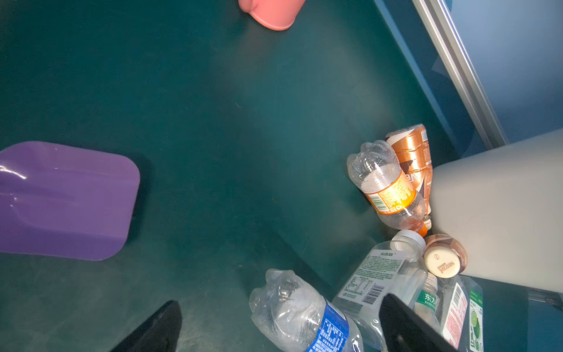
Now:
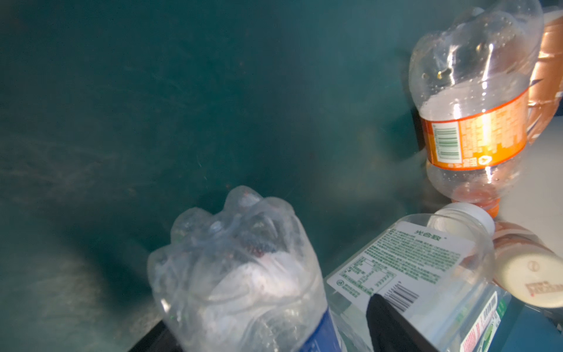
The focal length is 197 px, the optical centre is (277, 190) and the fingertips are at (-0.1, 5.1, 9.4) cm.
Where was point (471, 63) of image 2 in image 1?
[371, 168]
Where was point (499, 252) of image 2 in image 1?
[425, 253]
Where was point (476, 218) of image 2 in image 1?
[411, 238]
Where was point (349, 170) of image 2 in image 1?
[333, 227]
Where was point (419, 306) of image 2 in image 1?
[384, 292]
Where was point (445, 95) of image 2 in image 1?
[367, 181]
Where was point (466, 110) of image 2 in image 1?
[379, 187]
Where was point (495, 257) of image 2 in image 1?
[422, 257]
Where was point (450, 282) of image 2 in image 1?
[399, 276]
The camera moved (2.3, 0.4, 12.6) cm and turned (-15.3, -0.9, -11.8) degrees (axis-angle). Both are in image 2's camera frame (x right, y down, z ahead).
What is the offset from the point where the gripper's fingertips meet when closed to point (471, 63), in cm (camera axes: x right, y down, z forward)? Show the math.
Same point in image 1: (371, 168)
Lens distortion: small
With the camera's turn undone = (371, 168) rotated by (15.3, 0.9, 11.8) degrees = (388, 134)
Disparity in x = 388 - 471 = -83 px
Pixels from centre = 388 - 277 = 111 px
Depth = (focal length * move right - pixels from centre * move ahead) / disparity = (197 * 2.3 - 111 * 12.6) / (-83) = (453.1 - 1398.6) / (-83) = -945.5 / (-83) = 11.4 cm
Right of the camera ≈ 11.2 cm
Down from the camera ≈ -6.9 cm
From the fingertips = (right, down, depth) - fingertips = (11.2, -6.9, 11.4) - (-0.1, 5.1, 9.4) = (11.3, -12.0, 2.0) cm
Between the fingers? no
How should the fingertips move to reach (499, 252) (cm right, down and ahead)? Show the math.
Same point in image 1: (425, 253)
Lens distortion: small
With the camera's turn undone = (425, 253) rotated by (15.3, 0.9, 11.8) degrees = (410, 226)
Disparity in x = 410 - 499 = -89 px
Pixels from centre = 410 - 277 = 133 px
Depth = (focal length * move right - pixels from centre * move ahead) / disparity = (197 * 2.3 - 133 * 12.6) / (-89) = (453.1 - 1675.8) / (-89) = -1222.7 / (-89) = 13.7 cm
Right of the camera ≈ 15.6 cm
Down from the camera ≈ 4.0 cm
From the fingertips = (right, down, depth) - fingertips = (15.6, 4.0, 13.7) - (-0.1, 5.1, 9.4) = (15.7, -1.1, 4.3) cm
Between the fingers? no
